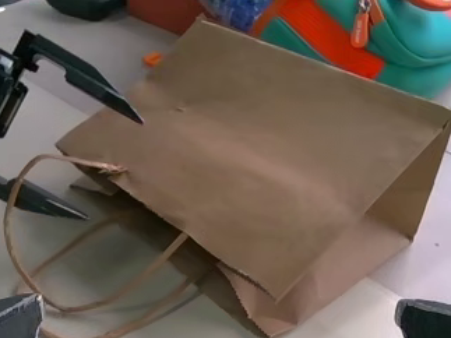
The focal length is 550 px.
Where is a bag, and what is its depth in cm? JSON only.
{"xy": [284, 168], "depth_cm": 33.6}
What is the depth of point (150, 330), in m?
0.316
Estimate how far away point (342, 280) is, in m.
0.350
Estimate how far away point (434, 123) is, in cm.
32.7
